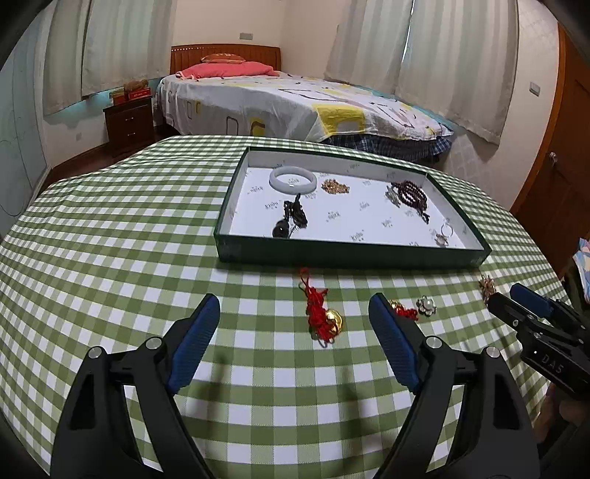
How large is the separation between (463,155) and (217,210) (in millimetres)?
1814

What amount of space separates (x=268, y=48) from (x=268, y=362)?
3.047m

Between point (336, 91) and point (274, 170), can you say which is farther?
point (336, 91)

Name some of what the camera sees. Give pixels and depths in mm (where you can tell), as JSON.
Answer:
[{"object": "black cord pendant", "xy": [298, 213]}, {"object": "gold chain", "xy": [335, 187]}, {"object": "white bangle", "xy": [293, 181]}, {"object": "green tray", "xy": [350, 254], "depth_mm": 197}, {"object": "red tassel charm", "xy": [321, 313], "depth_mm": 164}, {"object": "dark bead bracelet", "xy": [413, 193]}]

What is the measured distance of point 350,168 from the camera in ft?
1.174

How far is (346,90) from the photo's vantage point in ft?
4.353

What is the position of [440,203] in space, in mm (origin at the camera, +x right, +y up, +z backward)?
(247, 58, -325)

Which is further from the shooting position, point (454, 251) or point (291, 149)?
point (291, 149)

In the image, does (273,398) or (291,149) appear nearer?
(273,398)

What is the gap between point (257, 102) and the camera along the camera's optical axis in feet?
2.104

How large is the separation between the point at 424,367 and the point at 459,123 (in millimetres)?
1830

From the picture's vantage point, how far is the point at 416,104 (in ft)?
4.422

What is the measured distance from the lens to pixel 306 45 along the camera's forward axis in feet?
6.110

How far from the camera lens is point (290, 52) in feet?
6.747

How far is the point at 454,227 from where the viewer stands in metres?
0.291

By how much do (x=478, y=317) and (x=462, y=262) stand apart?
0.238 ft

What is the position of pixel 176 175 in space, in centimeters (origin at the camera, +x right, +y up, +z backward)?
(-18.6, 9.7, -31.2)

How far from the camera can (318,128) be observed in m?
0.519
